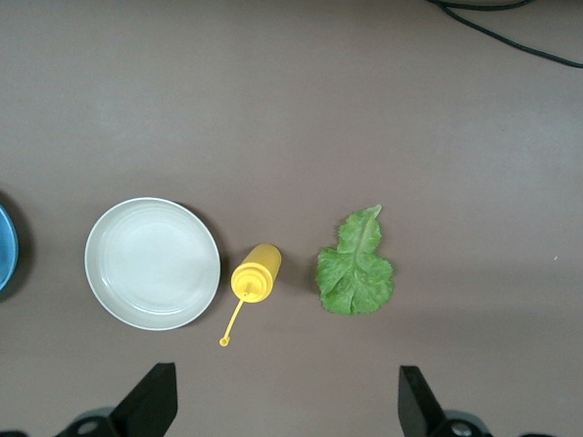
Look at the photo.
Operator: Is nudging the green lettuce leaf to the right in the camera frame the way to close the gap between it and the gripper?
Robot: no
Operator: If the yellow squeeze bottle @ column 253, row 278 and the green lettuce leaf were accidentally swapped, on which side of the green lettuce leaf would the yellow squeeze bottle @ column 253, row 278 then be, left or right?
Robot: right
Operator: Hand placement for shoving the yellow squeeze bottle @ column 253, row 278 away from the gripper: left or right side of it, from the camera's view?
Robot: right
